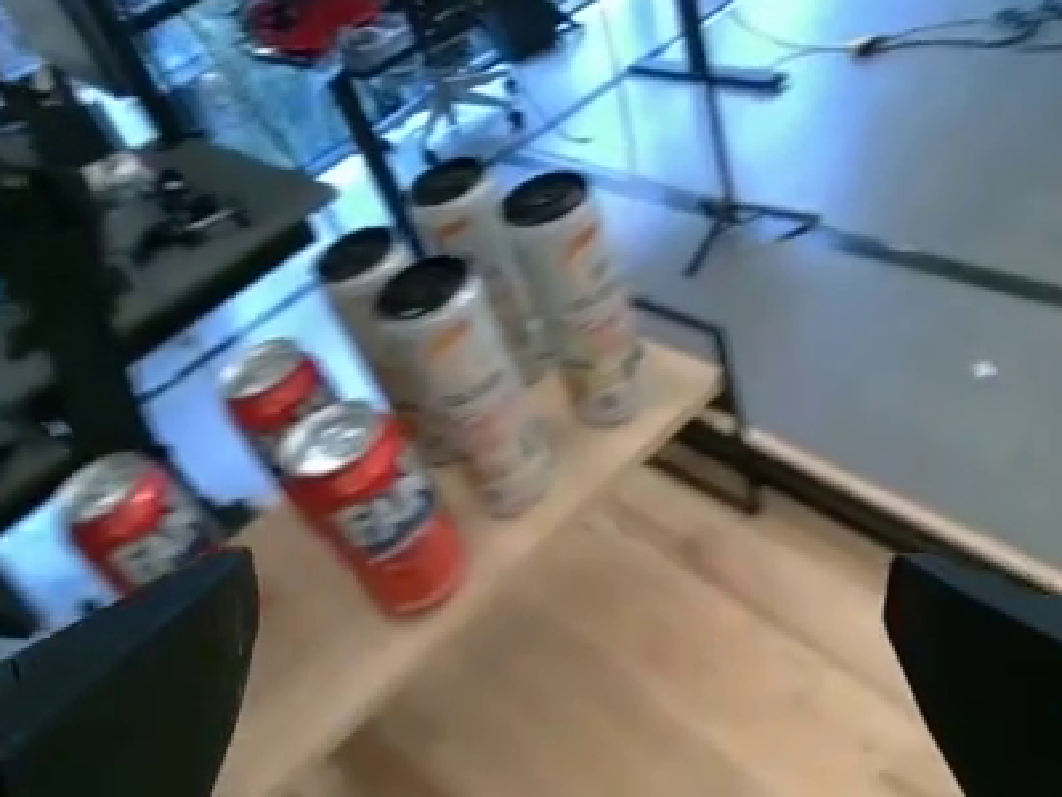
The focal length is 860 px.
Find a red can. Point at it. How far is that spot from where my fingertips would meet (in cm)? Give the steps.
Where the fingertips would meet: at (597, 581), depth ≈ 10.9 cm
Red can: at (139, 524), depth ≈ 47.1 cm
Ahead = object depth - fingertip depth = 47.1 - 10.9 = 36.2 cm
Right of the fingertips ≈ -21.7 cm
Down from the fingertips ≈ 3.1 cm
Total distance = √(ahead² + right² + down²) = √(36.2² + (-21.7)² + 3.1²) = 42.3 cm
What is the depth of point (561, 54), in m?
3.977
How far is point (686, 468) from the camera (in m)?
0.716
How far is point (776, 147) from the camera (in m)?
2.797
